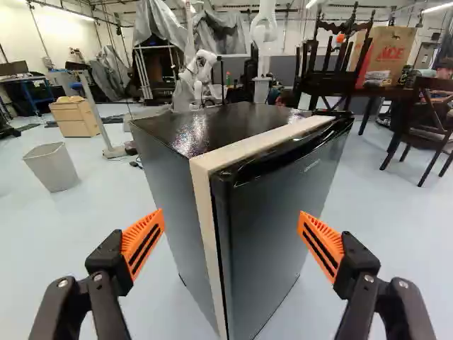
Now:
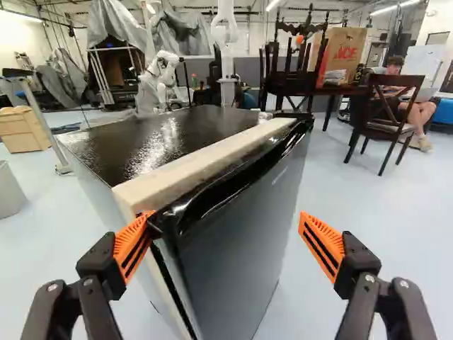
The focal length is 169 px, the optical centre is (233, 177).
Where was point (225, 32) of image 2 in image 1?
[264, 32]
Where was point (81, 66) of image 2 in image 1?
[125, 63]
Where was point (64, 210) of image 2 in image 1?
[109, 189]
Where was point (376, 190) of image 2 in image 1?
[414, 201]
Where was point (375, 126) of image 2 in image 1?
[419, 133]
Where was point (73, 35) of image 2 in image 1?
[120, 34]
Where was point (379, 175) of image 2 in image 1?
[419, 186]
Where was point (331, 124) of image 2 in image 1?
[369, 128]
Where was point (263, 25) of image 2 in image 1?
[301, 22]
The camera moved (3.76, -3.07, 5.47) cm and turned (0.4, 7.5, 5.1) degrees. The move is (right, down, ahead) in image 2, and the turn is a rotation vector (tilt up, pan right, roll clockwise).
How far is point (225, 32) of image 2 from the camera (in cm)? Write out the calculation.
In image 1: (264, 32)
Lens distortion: small
Without the rotation = (264, 32) rotated by (-0.4, -7.5, -5.1) degrees = (229, 34)
Shift in x = 229 − 225 = 4 px, too small to triangulate
Estimated depth ≈ 144.3 cm
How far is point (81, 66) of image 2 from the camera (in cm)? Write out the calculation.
In image 1: (125, 63)
Lens distortion: too large to triangulate
Estimated depth ≈ 574.5 cm
